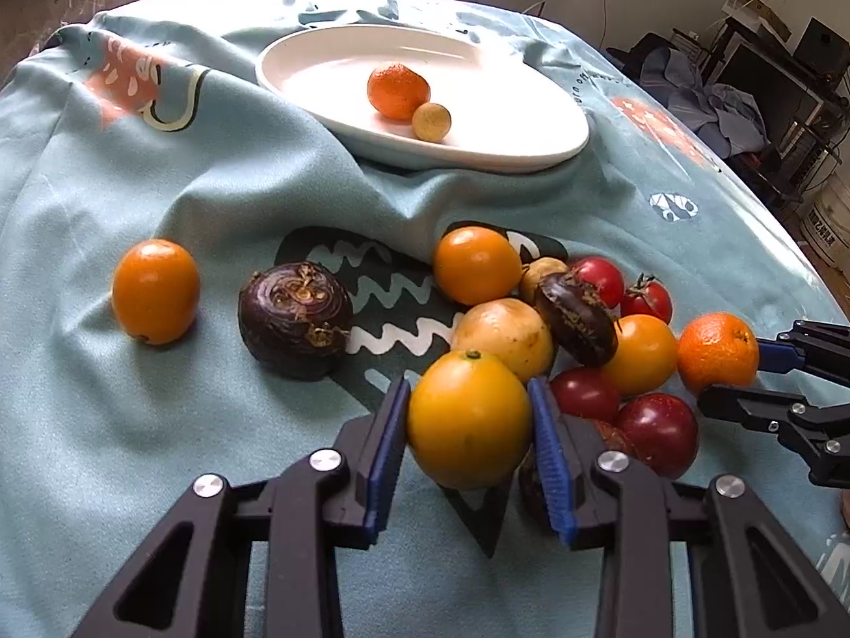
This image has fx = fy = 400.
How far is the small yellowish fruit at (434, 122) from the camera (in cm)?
24.4
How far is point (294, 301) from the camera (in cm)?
13.0
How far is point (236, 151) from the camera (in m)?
0.174
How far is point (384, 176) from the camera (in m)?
0.191
